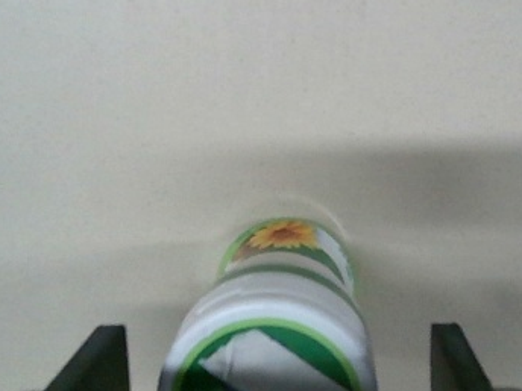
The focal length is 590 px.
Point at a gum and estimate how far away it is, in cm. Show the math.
Position in the image: (270, 378)
Edges: (166, 357), (372, 357)
Size in pixels = 372 − 166 = 206 px
True size ≈ 4.9 cm
Depth = focal length × true size / size in pixels = 590 × 4.9 / 206 = 14.0 cm
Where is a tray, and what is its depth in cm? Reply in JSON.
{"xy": [8, 73], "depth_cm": 21.7}
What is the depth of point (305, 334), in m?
0.135
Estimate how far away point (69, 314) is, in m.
0.227
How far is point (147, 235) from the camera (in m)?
0.223
